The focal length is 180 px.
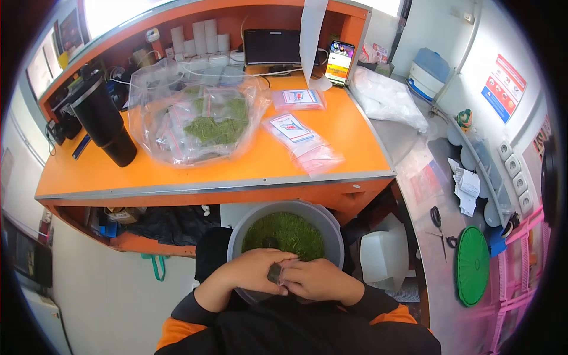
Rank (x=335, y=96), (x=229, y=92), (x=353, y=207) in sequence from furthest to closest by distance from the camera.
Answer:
(x=335, y=96)
(x=353, y=207)
(x=229, y=92)

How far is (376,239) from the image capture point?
59.0cm

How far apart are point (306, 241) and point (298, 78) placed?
51.0 centimetres

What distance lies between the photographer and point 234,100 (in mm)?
357

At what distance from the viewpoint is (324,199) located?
40.8 cm

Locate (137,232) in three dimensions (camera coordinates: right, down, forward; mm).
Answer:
(-901, 328, 871)

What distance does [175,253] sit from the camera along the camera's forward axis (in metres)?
0.86

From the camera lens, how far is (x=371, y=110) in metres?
0.48

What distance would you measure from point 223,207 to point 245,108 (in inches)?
29.16

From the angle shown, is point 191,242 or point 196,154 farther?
point 191,242

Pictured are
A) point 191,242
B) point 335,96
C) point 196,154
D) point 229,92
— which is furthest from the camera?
point 191,242

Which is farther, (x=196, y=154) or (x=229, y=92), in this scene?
(x=229, y=92)

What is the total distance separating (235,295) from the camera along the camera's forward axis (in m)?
0.32

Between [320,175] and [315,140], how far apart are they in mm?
84

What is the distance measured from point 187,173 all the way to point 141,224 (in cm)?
95.8

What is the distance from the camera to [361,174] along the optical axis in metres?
0.35

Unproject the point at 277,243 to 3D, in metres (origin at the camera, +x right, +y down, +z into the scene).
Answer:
(-0.002, 0.180, 0.498)

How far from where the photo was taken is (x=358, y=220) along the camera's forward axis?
107.2 centimetres

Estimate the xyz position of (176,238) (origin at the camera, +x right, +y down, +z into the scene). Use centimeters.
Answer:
(-59.2, 33.8, 90.3)

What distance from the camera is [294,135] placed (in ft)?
1.17

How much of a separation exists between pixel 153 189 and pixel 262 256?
25.3cm

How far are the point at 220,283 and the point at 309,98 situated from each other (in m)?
0.46
